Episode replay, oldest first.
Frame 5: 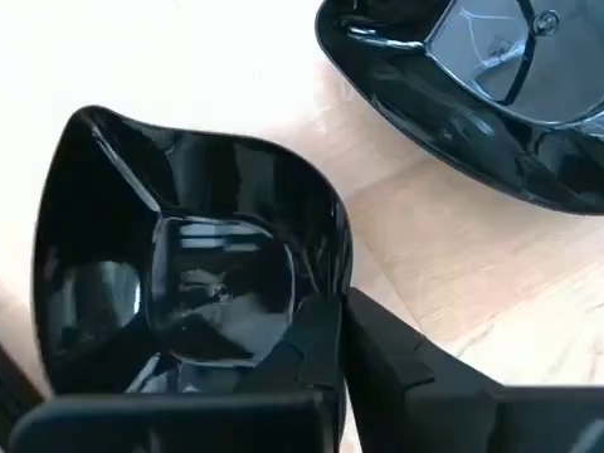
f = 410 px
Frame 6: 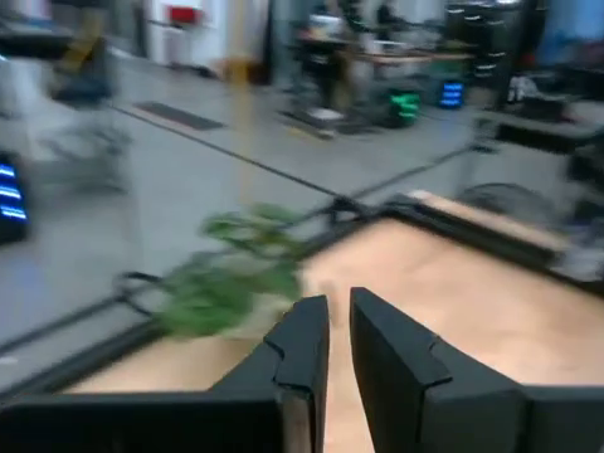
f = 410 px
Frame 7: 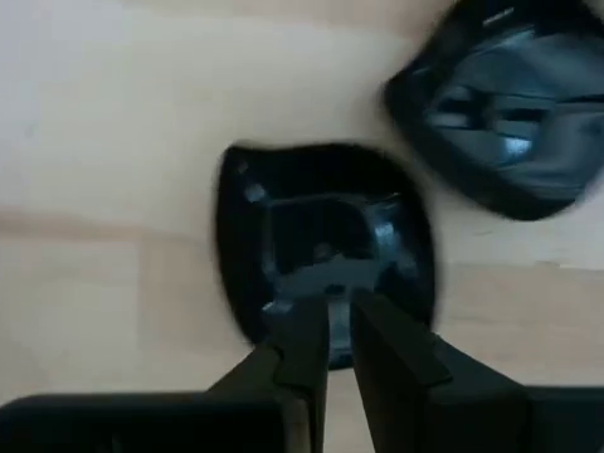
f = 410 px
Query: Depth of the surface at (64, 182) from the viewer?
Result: 16.3 centimeters
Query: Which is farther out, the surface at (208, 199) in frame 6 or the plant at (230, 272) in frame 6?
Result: the surface at (208, 199) in frame 6
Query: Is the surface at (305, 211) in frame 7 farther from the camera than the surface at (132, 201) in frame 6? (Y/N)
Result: N
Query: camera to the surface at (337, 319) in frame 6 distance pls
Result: 49.1 centimeters
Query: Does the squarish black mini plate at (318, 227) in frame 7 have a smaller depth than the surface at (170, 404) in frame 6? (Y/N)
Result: N
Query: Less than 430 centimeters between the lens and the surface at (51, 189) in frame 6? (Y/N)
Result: Y
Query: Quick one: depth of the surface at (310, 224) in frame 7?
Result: 15.8 centimeters
